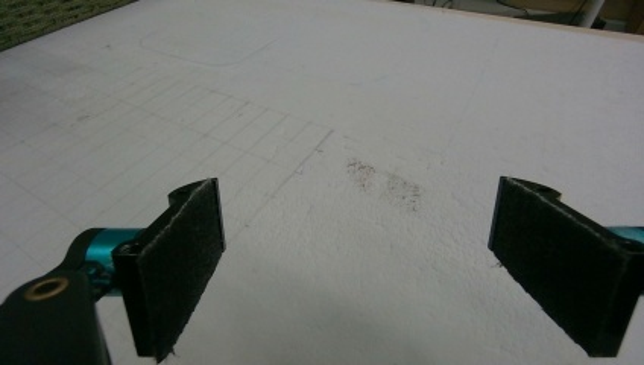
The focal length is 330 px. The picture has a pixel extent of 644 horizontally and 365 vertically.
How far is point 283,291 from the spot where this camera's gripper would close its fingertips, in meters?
0.063

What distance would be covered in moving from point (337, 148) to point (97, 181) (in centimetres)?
15.4

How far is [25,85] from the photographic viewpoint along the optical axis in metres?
0.301

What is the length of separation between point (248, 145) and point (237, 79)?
0.095 meters

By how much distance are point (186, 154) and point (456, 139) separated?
7.14 inches

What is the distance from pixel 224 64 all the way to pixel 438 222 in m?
0.246

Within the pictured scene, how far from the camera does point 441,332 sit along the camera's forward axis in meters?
0.134

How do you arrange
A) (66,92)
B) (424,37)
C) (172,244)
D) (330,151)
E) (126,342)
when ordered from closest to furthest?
(172,244)
(126,342)
(330,151)
(66,92)
(424,37)

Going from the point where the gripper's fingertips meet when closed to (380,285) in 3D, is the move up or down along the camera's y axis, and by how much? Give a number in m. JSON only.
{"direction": "down", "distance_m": 0.040}

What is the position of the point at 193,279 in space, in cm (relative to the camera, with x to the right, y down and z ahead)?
(-3.2, 2.4, 8.2)

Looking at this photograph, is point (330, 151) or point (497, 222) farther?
point (330, 151)

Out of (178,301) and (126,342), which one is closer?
(178,301)

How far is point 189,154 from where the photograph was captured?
0.221 metres

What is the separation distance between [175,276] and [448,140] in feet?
0.633

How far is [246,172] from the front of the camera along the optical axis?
20.7 centimetres

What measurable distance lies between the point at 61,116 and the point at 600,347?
0.341m

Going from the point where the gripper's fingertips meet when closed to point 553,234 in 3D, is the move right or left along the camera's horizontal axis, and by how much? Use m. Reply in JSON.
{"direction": "right", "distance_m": 0.044}

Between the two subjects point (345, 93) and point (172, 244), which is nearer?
point (172, 244)

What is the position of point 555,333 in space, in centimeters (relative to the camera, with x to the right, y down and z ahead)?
(9.4, 6.1, 13.2)

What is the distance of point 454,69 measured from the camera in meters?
0.286

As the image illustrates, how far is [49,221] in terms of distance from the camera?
185 millimetres

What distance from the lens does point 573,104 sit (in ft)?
0.794

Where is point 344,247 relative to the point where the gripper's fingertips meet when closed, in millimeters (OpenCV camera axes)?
(2, 26, 53)

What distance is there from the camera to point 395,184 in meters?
0.194

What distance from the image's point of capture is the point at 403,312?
141mm

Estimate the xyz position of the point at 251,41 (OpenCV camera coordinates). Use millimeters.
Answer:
(-74, -147, 346)

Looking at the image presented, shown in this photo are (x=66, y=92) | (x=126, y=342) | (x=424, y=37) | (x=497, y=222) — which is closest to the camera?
(x=497, y=222)
